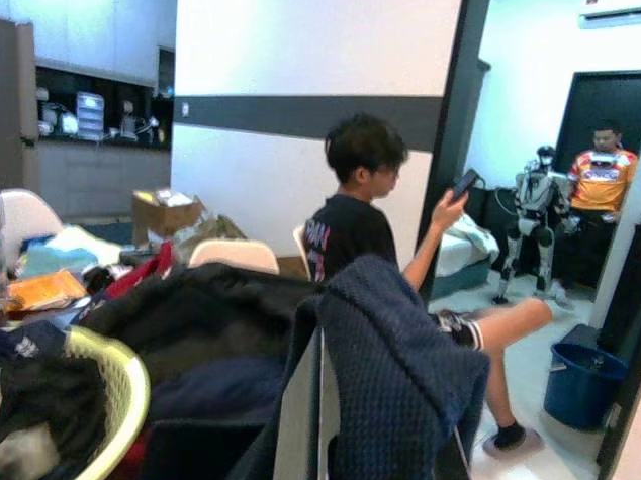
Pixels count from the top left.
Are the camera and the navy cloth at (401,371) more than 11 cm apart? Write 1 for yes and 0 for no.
0
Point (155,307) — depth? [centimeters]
50.8
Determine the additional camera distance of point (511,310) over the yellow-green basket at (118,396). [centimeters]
87.5
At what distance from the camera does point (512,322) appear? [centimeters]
128.1
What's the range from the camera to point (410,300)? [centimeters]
8.8
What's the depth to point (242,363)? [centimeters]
46.4
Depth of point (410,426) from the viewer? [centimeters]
6.5
